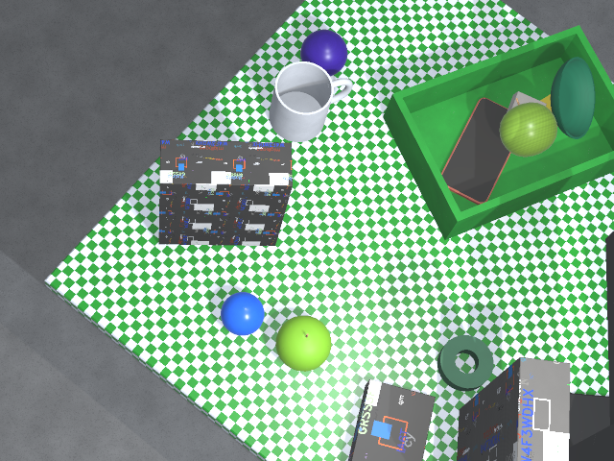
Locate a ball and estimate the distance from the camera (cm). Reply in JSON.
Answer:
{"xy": [242, 313], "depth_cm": 155.9}

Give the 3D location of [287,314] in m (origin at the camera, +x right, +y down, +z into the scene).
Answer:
(-0.026, 0.111, 1.624)

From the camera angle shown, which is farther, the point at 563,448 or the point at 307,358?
the point at 307,358

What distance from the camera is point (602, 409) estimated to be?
1.620 meters

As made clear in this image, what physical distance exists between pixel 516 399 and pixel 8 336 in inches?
46.58

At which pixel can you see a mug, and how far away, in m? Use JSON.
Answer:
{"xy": [303, 96], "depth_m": 1.731}

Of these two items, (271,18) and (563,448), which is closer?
(563,448)

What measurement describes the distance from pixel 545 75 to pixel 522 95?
0.356 feet

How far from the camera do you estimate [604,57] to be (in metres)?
2.578

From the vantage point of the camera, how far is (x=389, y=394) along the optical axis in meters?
1.564

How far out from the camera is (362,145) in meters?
1.720

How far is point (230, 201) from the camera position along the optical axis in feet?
4.892

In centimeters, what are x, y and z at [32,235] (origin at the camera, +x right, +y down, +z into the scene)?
(-51.6, 1.0, 229.8)

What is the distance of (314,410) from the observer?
5.198ft

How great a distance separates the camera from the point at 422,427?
155.4 cm

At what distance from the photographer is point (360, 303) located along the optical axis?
164.1cm

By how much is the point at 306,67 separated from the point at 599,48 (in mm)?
1120

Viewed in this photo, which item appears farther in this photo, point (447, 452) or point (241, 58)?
point (241, 58)

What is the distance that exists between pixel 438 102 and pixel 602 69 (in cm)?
23.4
